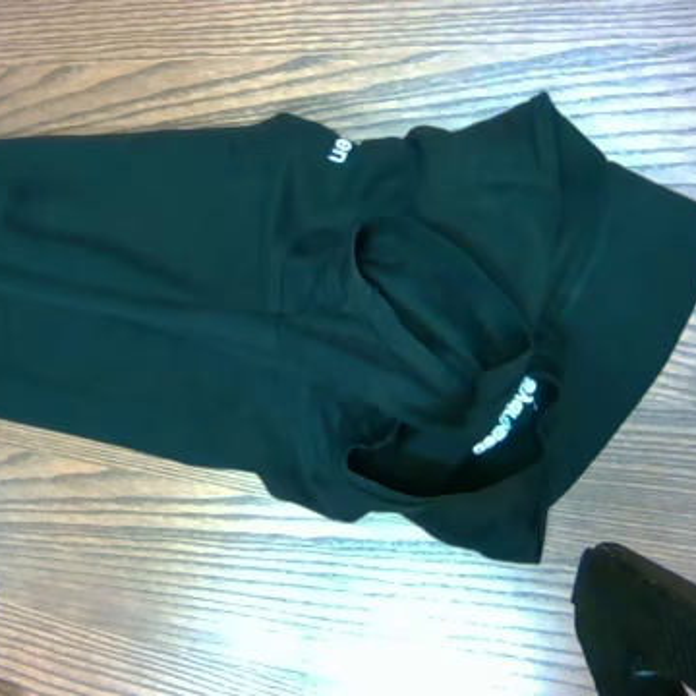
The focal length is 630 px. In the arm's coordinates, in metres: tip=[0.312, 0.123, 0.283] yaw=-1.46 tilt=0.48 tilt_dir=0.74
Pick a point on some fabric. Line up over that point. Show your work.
Fabric: pixel (370, 319)
Going straight down, the gripper lands at: (425, 388)
Gap right in the picture ≈ -0.034 m
Gap up in the picture ≈ 0.039 m
Picture right, in the arm's axes = (cos(yaw), sin(yaw)) = (cos(-1.46), sin(-1.46)) = (0.111, -0.994)
Picture up, in the arm's axes = (-sin(yaw), cos(yaw)) = (0.994, 0.111)
Move = gap right * picture right + gap up * picture up = -0.034 * (0.111, -0.994) + 0.039 * (0.994, 0.111) = (0.035, 0.038) m
Target = tip + move = (0.312, 0.123) + (0.035, 0.038) = (0.347, 0.161) m
Length of the move = sqrt(0.035^2 + 0.038^2) = 0.052 m
Lined up already (within 0.02 m)? 0.052 >= 0.02, so no
